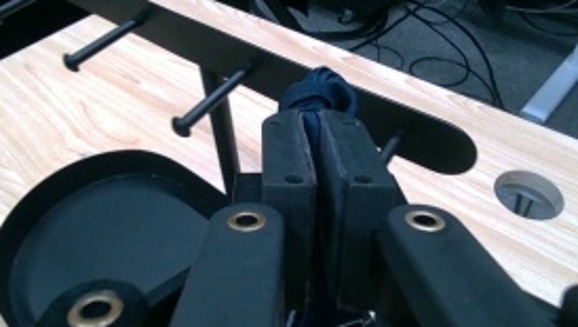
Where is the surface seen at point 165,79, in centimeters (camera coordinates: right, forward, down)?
(-13.3, 48.5, -9.1)

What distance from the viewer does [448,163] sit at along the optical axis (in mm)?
157

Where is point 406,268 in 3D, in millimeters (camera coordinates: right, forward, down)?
(16, 65, 15)

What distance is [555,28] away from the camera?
1.614m

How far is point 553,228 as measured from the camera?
342 mm

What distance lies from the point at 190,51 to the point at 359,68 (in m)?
0.308

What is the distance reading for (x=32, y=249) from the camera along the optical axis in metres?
0.342

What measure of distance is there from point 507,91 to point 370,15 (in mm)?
526

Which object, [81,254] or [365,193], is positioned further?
[81,254]

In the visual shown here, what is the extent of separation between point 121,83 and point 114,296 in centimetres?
46.2

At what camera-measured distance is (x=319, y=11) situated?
5.705ft

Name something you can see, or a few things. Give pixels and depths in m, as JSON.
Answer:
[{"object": "crossbar", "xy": [146, 28], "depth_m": 0.212}]

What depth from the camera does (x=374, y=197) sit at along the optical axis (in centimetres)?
7.9

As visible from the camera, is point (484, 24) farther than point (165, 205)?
Yes

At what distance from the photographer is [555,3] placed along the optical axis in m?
1.663

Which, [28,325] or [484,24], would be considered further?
[484,24]

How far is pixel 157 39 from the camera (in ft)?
0.698

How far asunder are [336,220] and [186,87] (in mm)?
417
